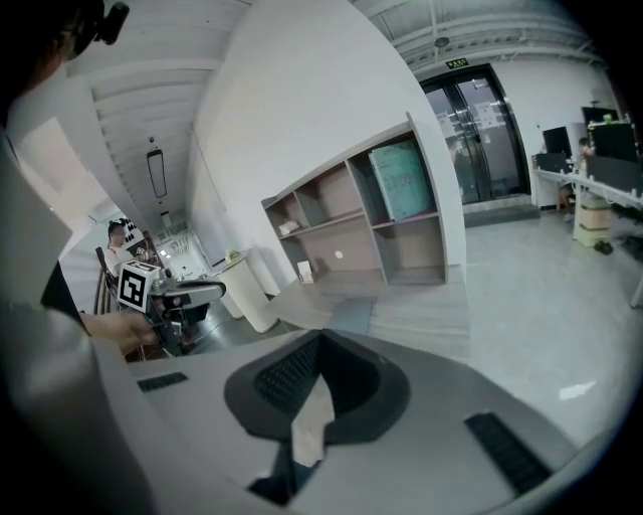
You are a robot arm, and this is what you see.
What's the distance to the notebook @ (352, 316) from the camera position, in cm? Approx. 56.1 cm.
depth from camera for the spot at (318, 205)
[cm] Approx. 82.7 cm.
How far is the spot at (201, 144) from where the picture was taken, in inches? Approx. 50.5 in.
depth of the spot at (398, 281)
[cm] Approx. 63.8 cm.
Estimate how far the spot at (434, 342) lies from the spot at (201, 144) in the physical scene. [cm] Approx. 253.0 cm.
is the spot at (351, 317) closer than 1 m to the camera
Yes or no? Yes.
